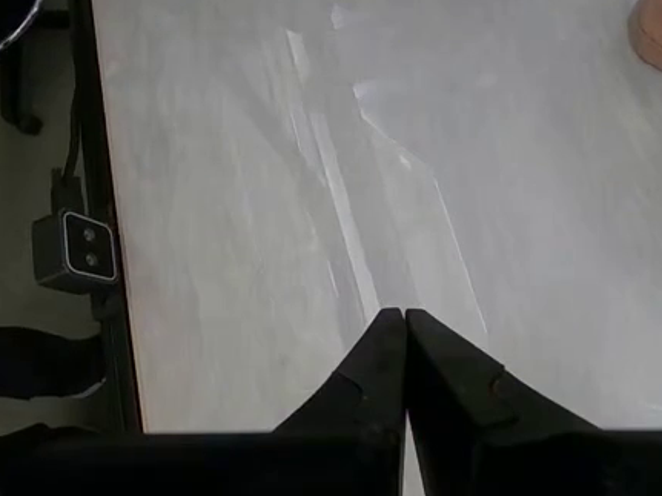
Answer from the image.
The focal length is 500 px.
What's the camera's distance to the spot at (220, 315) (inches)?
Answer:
Approximately 13.6 in.
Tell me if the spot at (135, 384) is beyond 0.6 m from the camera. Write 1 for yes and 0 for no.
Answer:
0
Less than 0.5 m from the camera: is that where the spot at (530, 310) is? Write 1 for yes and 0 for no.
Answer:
1
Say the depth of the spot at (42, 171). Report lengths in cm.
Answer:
Approximately 148.8 cm.
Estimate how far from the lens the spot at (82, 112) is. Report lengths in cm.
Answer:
Approximately 41.9 cm.
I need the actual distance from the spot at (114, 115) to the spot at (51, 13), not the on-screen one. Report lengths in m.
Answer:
Approximately 1.425 m.
